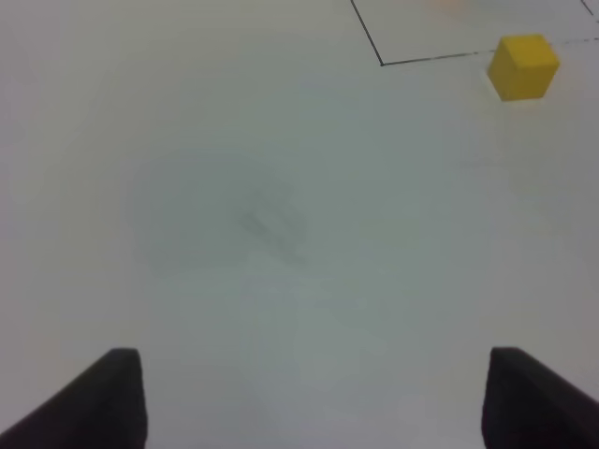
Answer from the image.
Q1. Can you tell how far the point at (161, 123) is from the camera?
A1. 18.0 in from the camera.

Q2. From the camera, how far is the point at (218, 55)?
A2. 19.9 in or so.

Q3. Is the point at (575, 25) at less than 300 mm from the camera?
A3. nope

